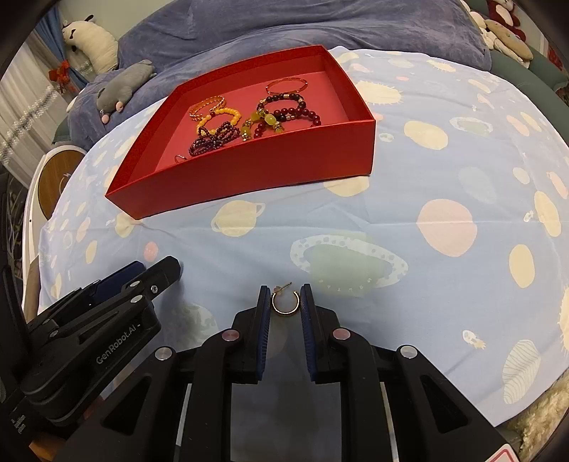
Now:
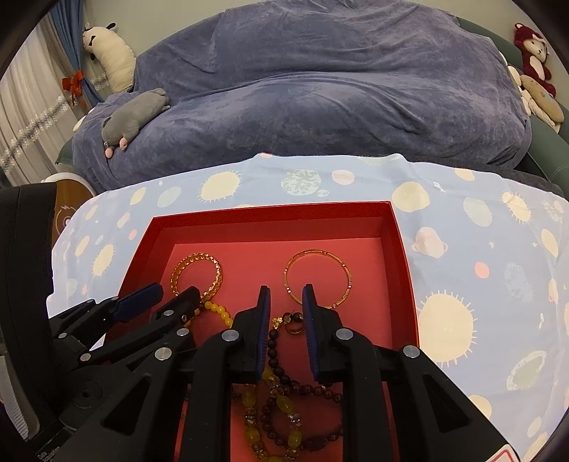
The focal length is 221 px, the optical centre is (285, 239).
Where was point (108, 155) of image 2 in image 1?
[105, 120]
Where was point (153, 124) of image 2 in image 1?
[145, 87]
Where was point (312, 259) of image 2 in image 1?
[283, 82]
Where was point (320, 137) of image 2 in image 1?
hidden
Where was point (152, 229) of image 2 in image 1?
[176, 91]
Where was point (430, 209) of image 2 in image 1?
[360, 60]
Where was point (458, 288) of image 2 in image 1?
[383, 82]
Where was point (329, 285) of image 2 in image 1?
[294, 87]
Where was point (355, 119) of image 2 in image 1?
hidden
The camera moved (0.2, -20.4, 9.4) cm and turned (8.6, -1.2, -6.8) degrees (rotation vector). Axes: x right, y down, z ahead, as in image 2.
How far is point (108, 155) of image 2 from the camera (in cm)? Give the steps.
Same point in image 1: (105, 120)
Lens distortion: too large to triangulate
Depth by eye ≈ 76.6 cm
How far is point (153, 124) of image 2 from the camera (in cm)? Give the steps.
Same point in image 1: (145, 87)
Lens distortion: too large to triangulate
Depth by eye ≈ 78.5 cm
